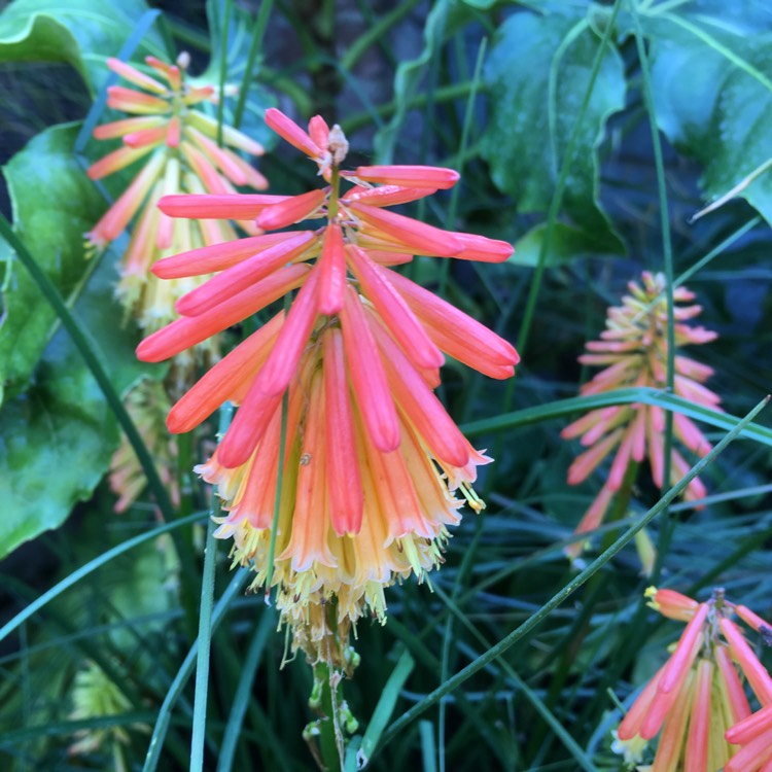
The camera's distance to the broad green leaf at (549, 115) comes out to forty-five centimetres.
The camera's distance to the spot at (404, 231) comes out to twenty-seven centimetres.
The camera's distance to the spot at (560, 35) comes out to forty-six centimetres.
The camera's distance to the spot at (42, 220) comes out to forty-one centimetres.
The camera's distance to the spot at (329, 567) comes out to twenty-eight centimetres.
